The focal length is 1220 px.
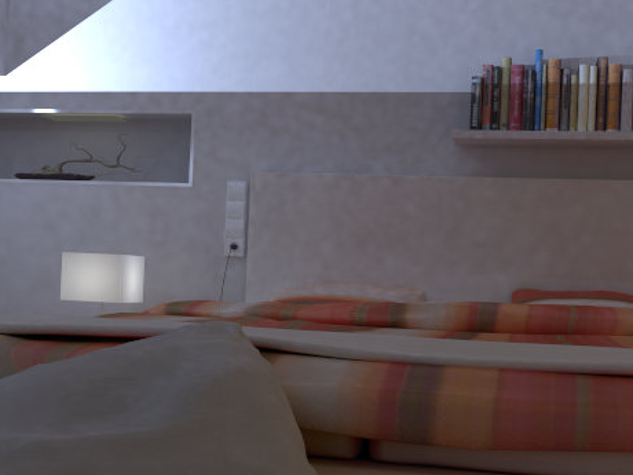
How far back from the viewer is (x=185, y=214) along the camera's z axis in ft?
15.5

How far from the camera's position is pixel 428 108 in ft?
15.0

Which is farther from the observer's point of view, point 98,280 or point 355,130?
point 355,130

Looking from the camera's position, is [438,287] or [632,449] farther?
[438,287]

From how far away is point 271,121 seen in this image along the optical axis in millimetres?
4671

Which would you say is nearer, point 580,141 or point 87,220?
point 580,141

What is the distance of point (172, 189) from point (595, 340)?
2308mm

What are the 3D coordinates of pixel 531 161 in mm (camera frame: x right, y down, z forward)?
(765, -270, 4510)

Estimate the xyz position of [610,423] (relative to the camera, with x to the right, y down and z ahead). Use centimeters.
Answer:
(36, 23, 157)

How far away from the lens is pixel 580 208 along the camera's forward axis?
14.4 ft

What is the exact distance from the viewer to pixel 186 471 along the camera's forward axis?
1.35 m

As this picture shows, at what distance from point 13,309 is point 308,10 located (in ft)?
5.44

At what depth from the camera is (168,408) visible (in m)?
1.42

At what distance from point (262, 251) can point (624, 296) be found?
1.27 metres

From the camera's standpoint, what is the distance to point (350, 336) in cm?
207

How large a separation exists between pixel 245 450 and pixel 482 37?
11.0ft

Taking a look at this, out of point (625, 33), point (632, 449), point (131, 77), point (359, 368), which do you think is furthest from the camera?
point (131, 77)

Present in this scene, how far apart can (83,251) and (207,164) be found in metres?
0.61

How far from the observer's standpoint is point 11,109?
485 cm

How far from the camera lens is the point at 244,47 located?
15.4 feet

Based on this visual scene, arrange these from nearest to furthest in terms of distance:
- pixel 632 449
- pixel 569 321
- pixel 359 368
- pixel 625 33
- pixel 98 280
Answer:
pixel 632 449 → pixel 359 368 → pixel 569 321 → pixel 98 280 → pixel 625 33

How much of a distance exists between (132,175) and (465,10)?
1508 millimetres

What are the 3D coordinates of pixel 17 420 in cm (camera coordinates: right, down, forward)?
(-36, 22, 142)
